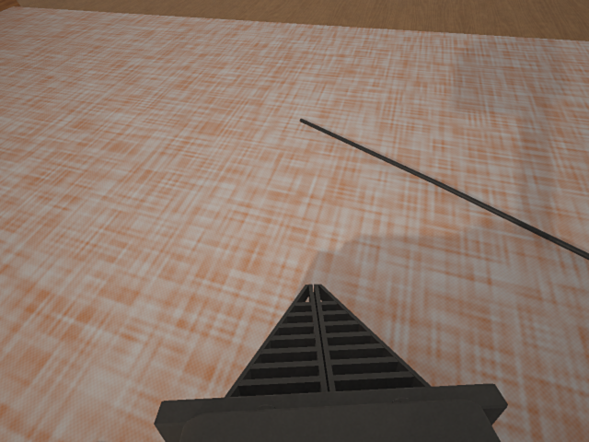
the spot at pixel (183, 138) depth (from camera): 8.4 in
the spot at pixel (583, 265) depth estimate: 5.4 in
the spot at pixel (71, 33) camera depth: 14.1 in
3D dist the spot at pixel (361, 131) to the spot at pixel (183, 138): 5.5 in
